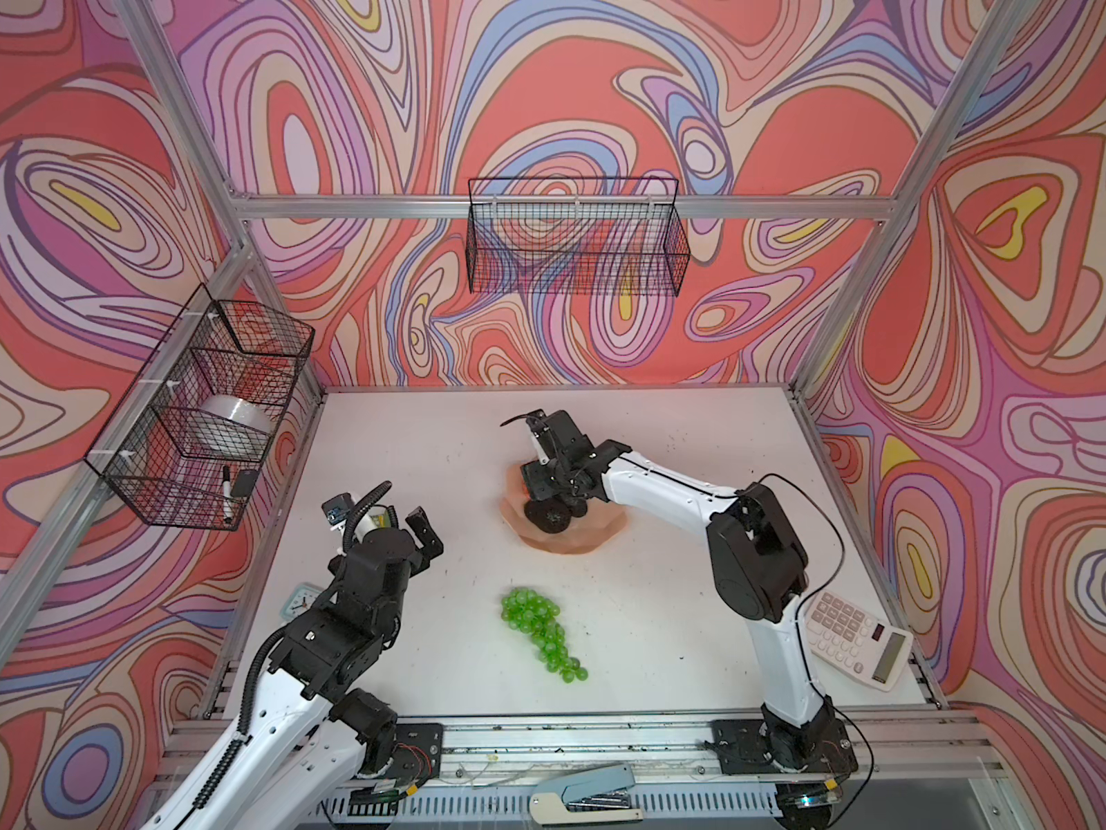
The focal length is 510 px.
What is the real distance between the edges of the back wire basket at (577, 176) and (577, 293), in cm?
23.3
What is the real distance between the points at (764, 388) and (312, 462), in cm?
109.7
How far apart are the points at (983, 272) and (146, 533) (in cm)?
129.7
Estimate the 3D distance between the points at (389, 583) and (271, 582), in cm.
50.7
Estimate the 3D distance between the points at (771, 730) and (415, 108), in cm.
106.7
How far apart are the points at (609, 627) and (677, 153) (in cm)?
83.3
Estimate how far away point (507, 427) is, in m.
0.786
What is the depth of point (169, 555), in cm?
77.6
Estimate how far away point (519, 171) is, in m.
0.906
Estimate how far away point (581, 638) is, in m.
0.860
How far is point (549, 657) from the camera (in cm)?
81.0
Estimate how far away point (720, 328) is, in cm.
116.0
